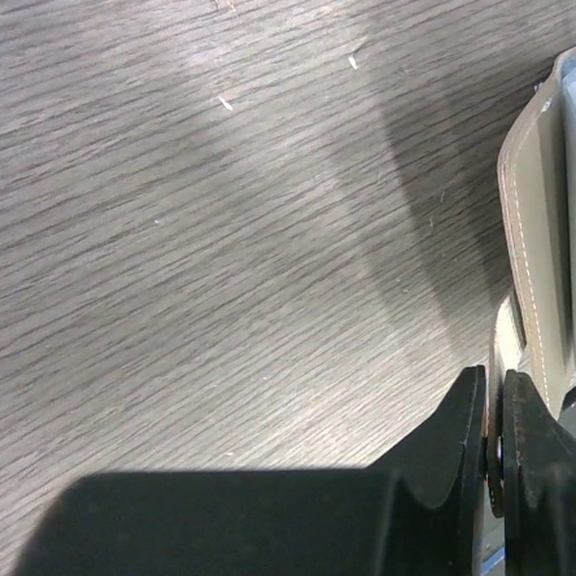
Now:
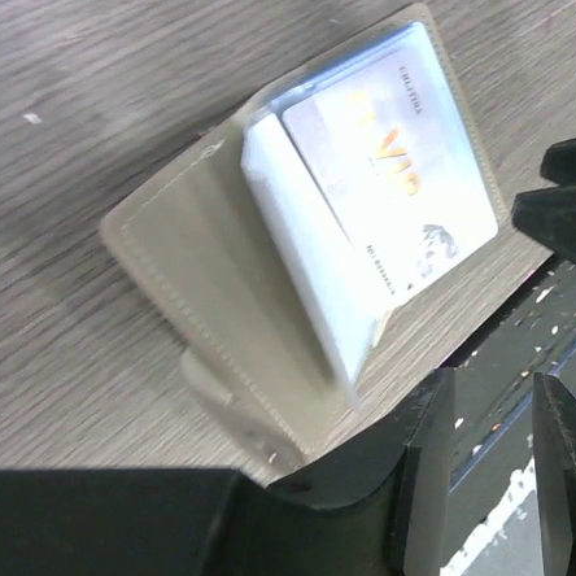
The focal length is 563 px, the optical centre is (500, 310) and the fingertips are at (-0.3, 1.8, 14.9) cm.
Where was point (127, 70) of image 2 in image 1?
[437, 28]
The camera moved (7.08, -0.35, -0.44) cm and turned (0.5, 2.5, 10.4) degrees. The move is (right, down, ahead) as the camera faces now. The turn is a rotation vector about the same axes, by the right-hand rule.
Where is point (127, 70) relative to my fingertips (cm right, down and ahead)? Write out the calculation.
In image 1: (437, 28)
Lens distortion: small
Without the rotation = (437, 28) rotated by (-0.5, -2.5, -10.4) degrees = (363, 50)
Disparity in x = 363 − 127 = 236 px
Pixels from centre = 363 − 500 = -137 px
Depth = (focal length × move right − pixels from centre × move ahead) / disparity = (563 × 7.08 − (-137) × (-0.44)) / 236 = (3986.04 − 60.28) / 236 = 3925.76 / 236 = 16.6 cm
Right of the camera ≈ -11.1 cm
Down from the camera ≈ -7.2 cm
From the fingertips = (right, down, depth) − fingertips = (-11.1, -7.2, 16.6) − (-0.3, 1.8, 14.9) = (-10.8, -9.0, 1.7) cm
Would closing now pinch that exact spot? no
